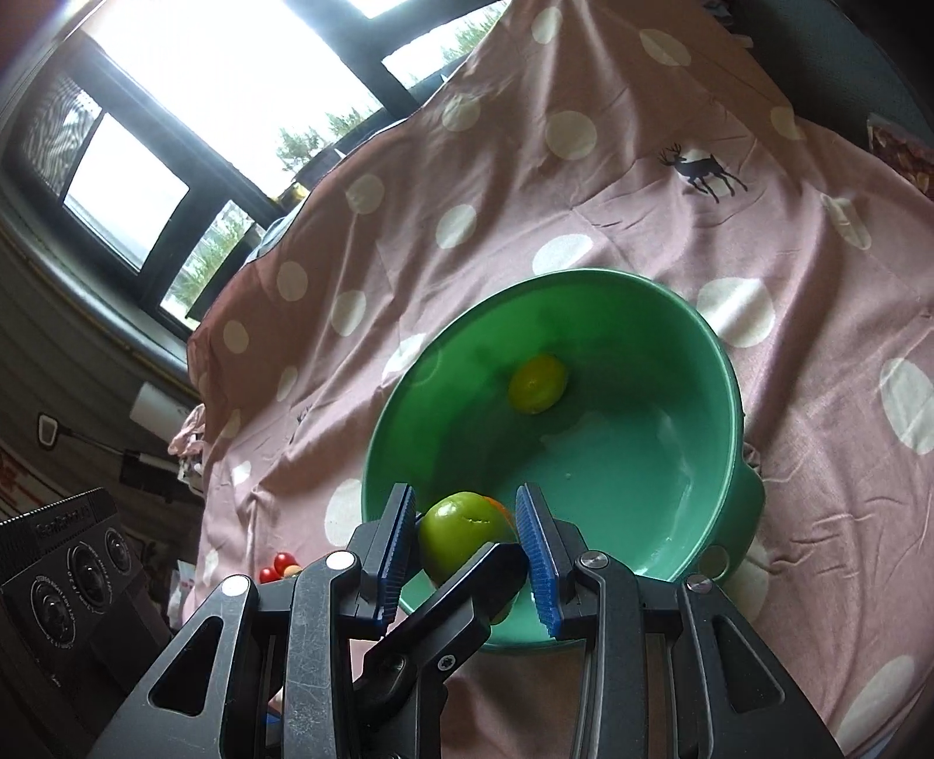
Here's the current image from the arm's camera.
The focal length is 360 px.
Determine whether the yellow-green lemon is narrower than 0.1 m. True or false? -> true
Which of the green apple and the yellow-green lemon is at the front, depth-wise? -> the green apple
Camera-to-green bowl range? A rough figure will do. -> around 0.18 m
